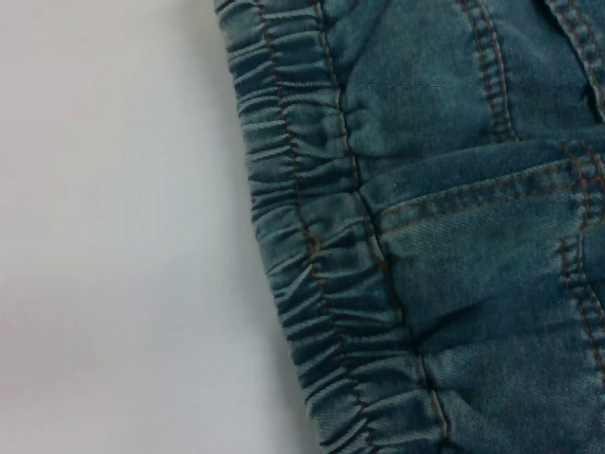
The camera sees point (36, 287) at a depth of 216 mm.
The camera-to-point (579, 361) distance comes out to 188 mm.
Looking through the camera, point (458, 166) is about 186 mm away.
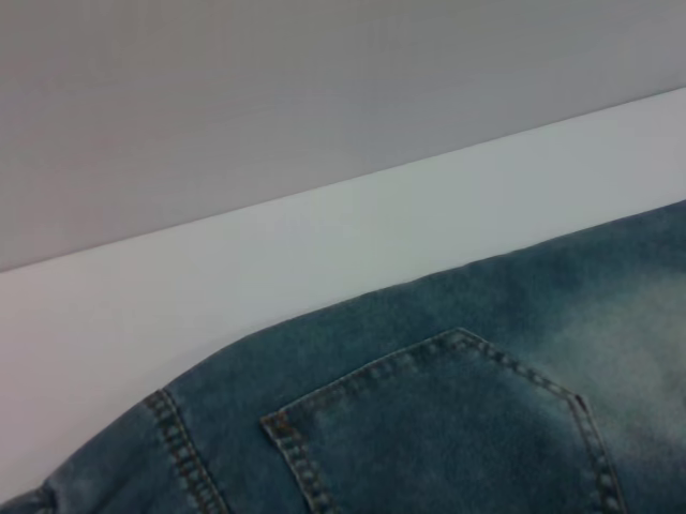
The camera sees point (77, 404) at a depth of 291 mm.
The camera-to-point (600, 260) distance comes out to 348 mm.
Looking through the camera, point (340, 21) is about 333 mm away.
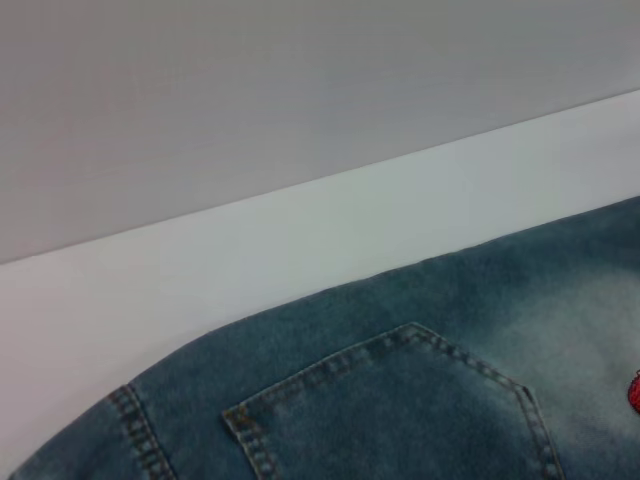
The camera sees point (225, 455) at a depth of 255 mm.
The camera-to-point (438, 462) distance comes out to 258 mm.
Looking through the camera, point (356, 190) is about 399 mm away.
